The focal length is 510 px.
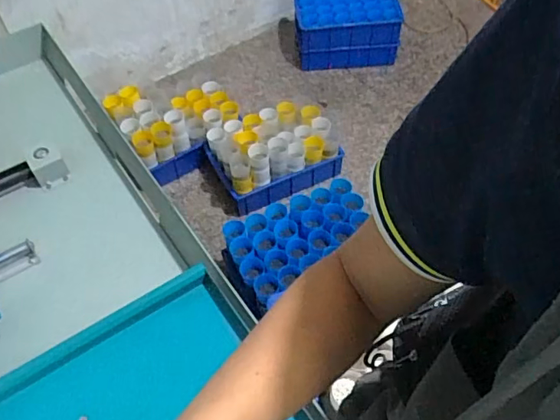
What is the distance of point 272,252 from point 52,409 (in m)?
0.688

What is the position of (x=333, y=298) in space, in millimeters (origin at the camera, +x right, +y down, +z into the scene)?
(38, 63, 362)

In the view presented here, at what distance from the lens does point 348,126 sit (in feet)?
5.866

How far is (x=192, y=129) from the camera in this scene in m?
1.579

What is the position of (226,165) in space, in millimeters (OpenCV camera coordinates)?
(-161, -135, 1510)

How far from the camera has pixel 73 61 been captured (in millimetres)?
1657

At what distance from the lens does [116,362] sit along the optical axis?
2.305 ft

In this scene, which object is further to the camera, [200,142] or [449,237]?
[200,142]

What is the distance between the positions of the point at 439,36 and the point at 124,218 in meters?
1.618

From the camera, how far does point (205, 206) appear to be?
1598mm

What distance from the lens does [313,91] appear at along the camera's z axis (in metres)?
1.916

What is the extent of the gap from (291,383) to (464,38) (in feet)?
6.828

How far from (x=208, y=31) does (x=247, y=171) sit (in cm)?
72.3

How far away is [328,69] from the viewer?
1.918m

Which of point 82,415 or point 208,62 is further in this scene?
point 208,62

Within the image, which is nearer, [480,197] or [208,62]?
[480,197]

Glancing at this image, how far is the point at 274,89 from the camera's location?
1896 mm

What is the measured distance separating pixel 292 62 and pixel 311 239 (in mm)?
874

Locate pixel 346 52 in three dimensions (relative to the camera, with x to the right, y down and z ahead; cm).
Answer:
(24.6, -58.5, 187.6)

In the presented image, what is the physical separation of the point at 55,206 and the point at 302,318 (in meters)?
0.729

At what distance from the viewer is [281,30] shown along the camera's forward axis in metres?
2.104

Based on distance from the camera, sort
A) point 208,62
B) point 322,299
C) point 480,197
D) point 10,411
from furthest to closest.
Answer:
1. point 208,62
2. point 10,411
3. point 322,299
4. point 480,197

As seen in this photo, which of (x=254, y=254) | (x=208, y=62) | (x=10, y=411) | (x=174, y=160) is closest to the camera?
(x=10, y=411)
